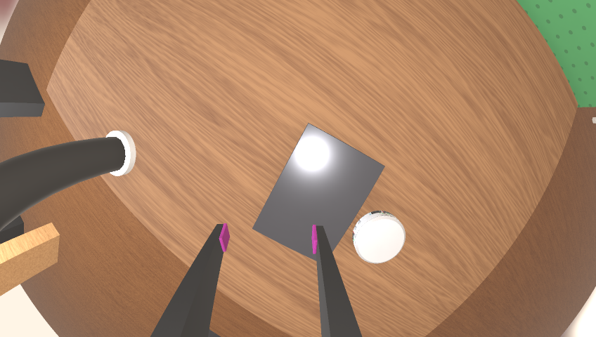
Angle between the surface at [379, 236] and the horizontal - 0 degrees
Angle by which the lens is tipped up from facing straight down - 9 degrees
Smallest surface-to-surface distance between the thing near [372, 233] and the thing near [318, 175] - 0.6 inches
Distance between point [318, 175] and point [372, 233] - 4.8 inches
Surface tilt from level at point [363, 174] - 0 degrees
